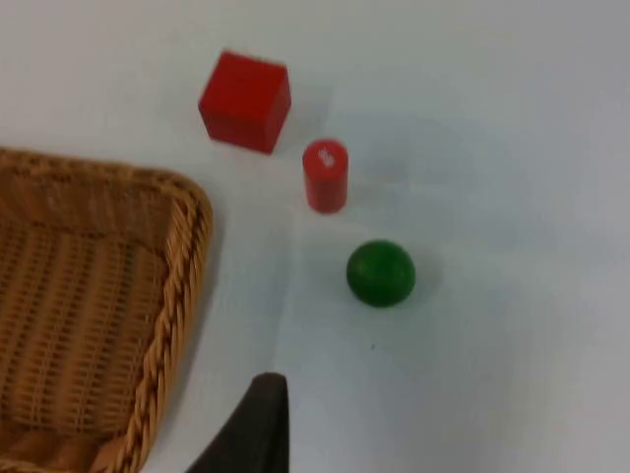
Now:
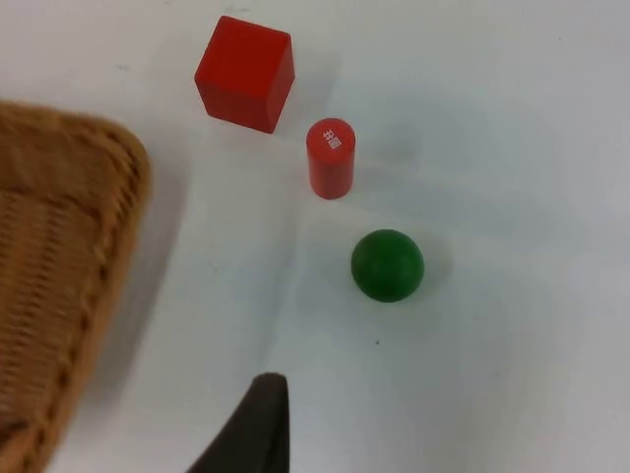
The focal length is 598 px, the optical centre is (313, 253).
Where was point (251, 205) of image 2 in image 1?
[252, 221]
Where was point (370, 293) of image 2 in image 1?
[365, 299]
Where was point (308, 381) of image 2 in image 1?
[309, 384]
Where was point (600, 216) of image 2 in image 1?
[579, 224]
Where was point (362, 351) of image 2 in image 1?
[359, 354]
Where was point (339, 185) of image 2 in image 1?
[334, 200]
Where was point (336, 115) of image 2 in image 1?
[330, 136]
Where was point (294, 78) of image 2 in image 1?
[291, 104]
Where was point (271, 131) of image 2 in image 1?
[269, 152]
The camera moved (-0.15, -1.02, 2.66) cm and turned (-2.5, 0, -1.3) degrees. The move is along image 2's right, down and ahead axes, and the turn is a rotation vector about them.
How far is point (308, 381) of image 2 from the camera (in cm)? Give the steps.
Same point in image 1: (309, 384)
Lens distortion: small
With the camera's turn undone = (309, 384) rotated by (2.5, 0, 1.3) degrees = (306, 357)
Shift in y = 357 - 381 = -24 px
Pixels from centre = 357 - 253 = 104 px
Depth = (focal length * move down - pixels from centre * move ahead) / shift = (598 * (-1.02) - 104 * 2.66) / (-24) = (-609.96 - 276.64) / (-24) = -886.6 / (-24) = 36.9 cm
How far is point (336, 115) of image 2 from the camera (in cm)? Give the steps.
Same point in image 1: (330, 136)
Lens distortion: small
With the camera's turn undone = (330, 136) rotated by (2.5, 0, 1.3) degrees = (333, 109)
Shift in y = 109 - 115 = -6 px, too small to triangulate
Depth by eye ≈ 42.1 cm
